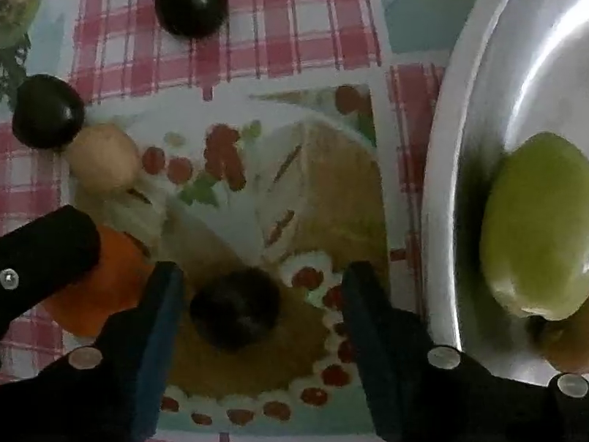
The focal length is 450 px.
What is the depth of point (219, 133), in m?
0.152
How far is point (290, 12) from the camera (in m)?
0.157
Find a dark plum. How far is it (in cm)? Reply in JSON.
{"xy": [235, 308], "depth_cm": 11.8}
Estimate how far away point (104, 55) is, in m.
0.170
